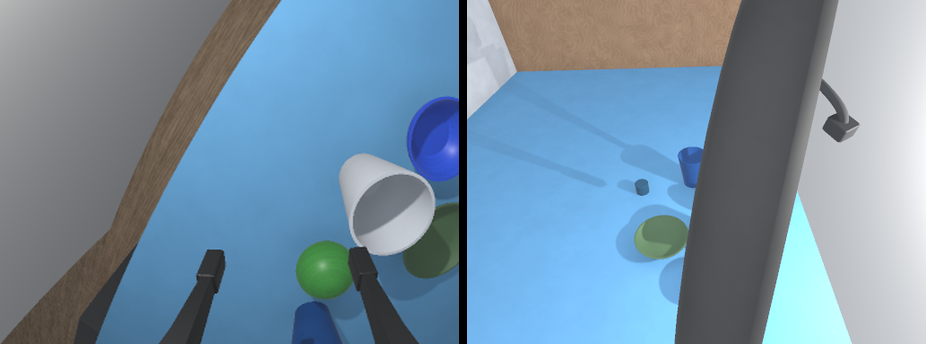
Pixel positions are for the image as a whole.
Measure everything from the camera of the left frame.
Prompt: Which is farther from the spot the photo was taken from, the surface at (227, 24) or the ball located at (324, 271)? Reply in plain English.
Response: Of the two, the surface at (227, 24) and the ball located at (324, 271), the farther is the surface at (227, 24).

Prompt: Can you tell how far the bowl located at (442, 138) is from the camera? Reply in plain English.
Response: The estimated depth of the bowl located at (442, 138) from the camera is 27.4 centimeters.

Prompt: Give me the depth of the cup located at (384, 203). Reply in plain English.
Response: The photo places the cup located at (384, 203) at a depth of 28.2 centimeters.

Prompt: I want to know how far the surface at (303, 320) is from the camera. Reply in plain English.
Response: From the lens, the surface at (303, 320) is about 34.7 centimeters away.

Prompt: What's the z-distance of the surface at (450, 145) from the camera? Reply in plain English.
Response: The camera is separated from the surface at (450, 145) by 27.1 centimeters.

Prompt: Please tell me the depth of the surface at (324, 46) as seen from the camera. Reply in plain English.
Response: The depth of the surface at (324, 46) is 27.3 centimeters.

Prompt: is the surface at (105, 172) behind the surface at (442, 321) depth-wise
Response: yes

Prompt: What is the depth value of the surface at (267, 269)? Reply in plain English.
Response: Seen from the camera, the surface at (267, 269) lies at a depth of 37.0 centimeters.

